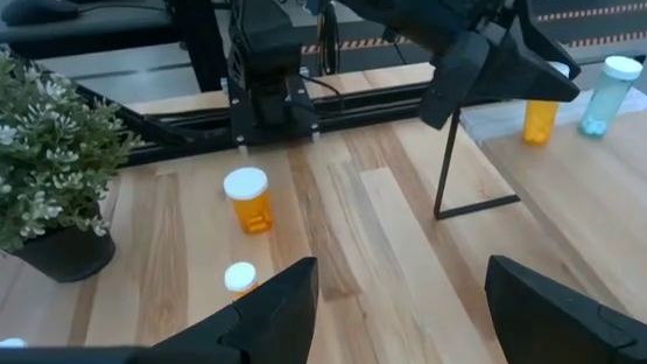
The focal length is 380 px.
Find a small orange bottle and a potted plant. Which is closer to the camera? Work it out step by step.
Small orange bottle: at (245, 182), depth ~ 40.6 cm
Potted plant: at (62, 147), depth ~ 30.0 cm
Compare the depths: 30.0 < 40.6
Closer to the camera: potted plant
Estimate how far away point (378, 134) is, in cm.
58.3
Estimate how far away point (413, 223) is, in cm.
45.5
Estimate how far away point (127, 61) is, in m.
2.481
